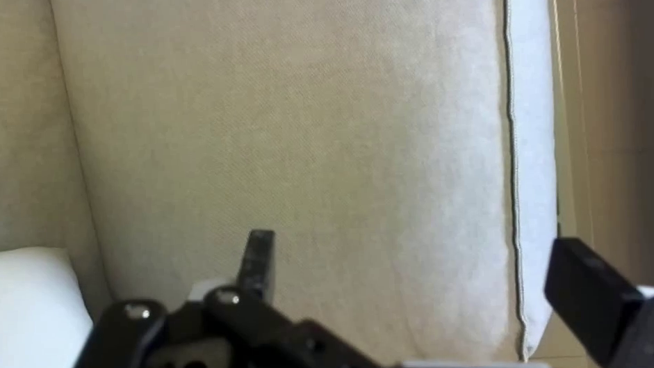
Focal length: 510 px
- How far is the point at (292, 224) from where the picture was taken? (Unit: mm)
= 424
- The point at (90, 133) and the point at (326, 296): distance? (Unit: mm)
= 280
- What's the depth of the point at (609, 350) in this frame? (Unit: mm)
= 129
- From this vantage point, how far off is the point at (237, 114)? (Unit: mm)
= 412
